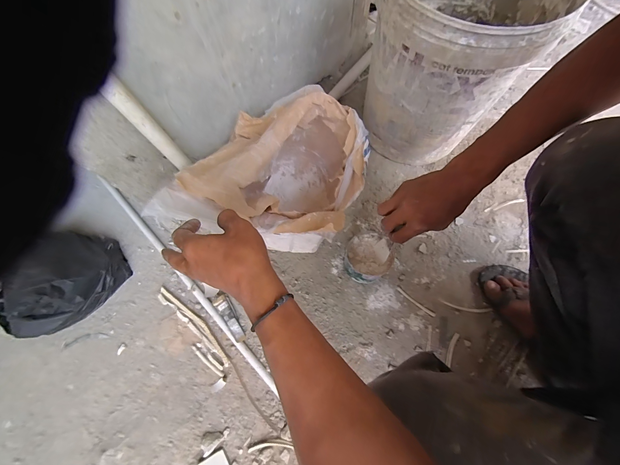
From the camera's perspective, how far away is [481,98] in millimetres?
492

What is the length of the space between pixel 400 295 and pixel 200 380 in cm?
49.5

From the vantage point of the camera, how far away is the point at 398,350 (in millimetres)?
569

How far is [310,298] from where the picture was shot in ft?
1.995

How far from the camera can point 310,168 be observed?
713 millimetres

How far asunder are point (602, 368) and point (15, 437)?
1.086m

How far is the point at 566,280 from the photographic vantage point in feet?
1.113

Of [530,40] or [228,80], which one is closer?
[530,40]

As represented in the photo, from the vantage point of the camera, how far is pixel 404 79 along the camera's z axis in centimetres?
49.1

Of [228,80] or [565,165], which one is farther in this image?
[228,80]

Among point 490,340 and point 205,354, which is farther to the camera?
point 205,354

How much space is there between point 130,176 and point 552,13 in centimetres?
85.9

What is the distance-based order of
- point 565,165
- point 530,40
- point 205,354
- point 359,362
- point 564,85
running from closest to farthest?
point 565,165 < point 564,85 < point 530,40 < point 359,362 < point 205,354

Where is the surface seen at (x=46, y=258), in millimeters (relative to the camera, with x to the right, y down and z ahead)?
(-567, 56, 570)

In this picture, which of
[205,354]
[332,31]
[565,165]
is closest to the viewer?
[565,165]

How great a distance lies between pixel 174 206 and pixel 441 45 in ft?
1.661

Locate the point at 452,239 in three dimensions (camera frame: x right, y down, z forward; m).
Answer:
(0.342, 0.018, 0.637)

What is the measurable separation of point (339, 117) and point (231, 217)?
347mm

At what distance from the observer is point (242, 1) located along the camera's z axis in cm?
47.7

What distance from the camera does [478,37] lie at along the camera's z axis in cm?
37.2

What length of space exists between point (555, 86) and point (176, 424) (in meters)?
0.867

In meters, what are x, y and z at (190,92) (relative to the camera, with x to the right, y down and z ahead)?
(-0.239, -0.279, 0.528)

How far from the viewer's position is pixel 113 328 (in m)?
0.647
